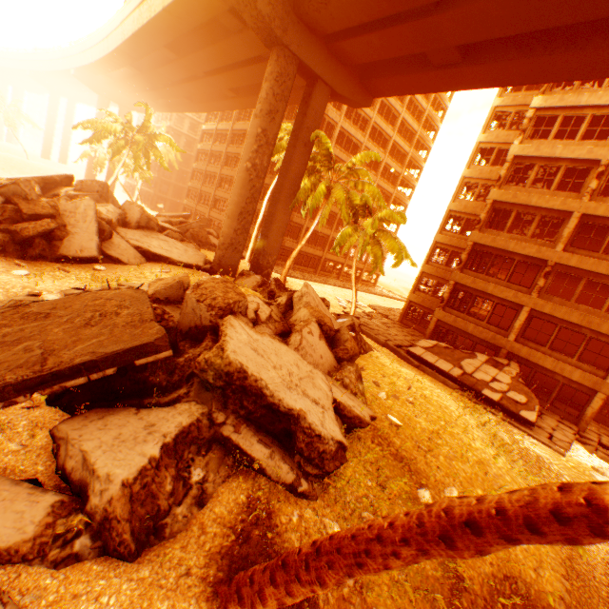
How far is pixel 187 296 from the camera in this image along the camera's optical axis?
25.3 feet

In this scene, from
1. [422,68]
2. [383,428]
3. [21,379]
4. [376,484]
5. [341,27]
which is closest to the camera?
[21,379]

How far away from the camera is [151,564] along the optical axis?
355 cm

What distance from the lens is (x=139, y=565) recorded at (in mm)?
3498

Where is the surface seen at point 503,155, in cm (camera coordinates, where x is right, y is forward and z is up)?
(1833, 2800, 1369)

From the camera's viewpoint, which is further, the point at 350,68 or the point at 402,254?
the point at 350,68

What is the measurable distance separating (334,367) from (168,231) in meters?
16.3

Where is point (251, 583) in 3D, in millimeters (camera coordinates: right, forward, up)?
(-574, 3311, -3036)

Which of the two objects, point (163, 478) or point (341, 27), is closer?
point (163, 478)

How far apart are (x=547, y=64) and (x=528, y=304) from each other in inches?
491

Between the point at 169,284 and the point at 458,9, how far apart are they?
15951 mm

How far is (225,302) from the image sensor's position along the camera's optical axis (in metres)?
7.58

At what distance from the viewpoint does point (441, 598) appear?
5.16 meters

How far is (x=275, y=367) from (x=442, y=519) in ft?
12.9

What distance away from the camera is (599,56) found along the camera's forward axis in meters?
12.4

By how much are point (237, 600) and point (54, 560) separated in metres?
2.03

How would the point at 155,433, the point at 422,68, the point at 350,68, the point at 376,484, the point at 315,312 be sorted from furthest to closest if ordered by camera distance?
the point at 350,68 > the point at 422,68 > the point at 315,312 > the point at 376,484 > the point at 155,433

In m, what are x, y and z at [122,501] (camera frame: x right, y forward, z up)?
(-2.18, 3.64, -2.36)

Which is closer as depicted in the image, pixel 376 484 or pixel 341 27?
pixel 376 484

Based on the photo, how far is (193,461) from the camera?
4.72 m

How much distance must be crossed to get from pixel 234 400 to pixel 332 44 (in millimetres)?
20961

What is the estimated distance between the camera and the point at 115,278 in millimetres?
11828

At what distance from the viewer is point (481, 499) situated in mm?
2426
